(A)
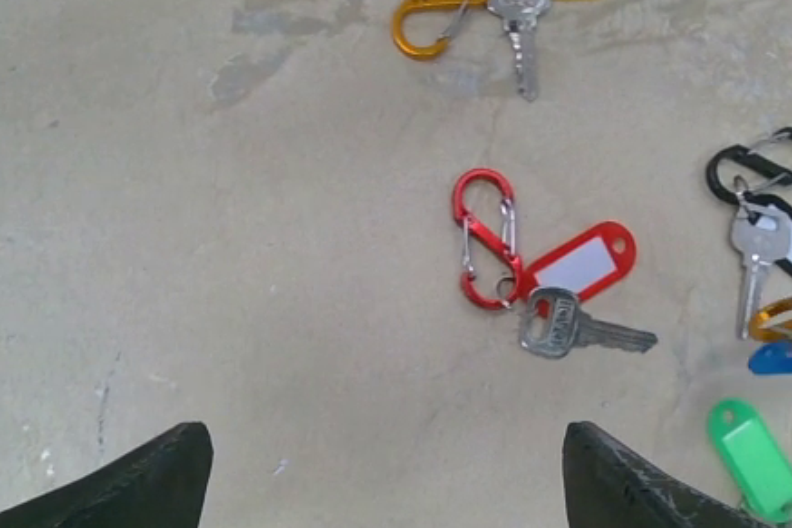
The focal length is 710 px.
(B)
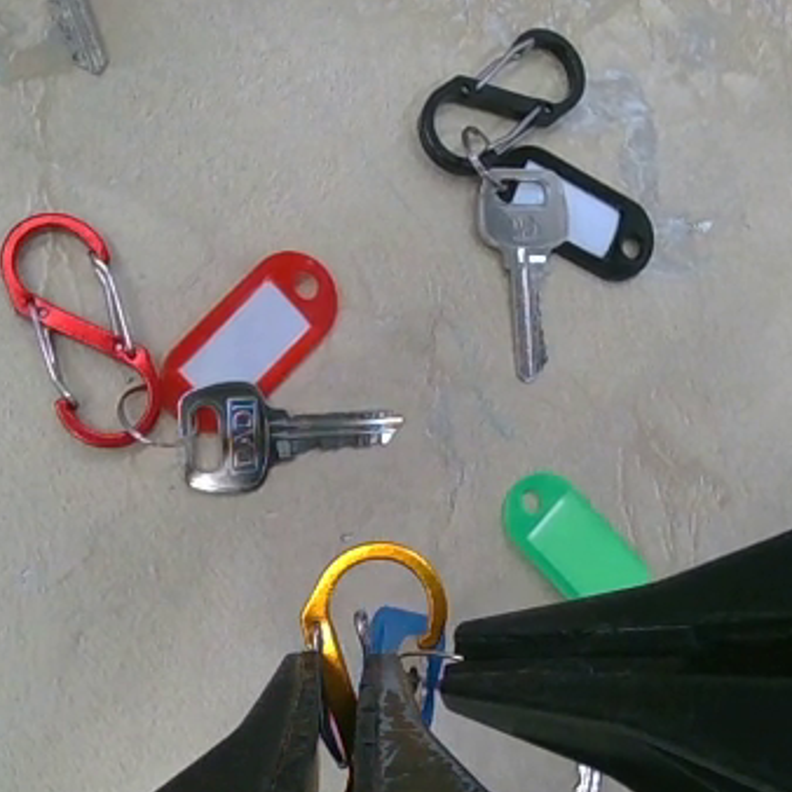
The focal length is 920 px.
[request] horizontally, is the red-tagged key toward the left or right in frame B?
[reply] Left.
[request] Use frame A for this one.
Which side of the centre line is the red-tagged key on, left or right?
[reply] Right.
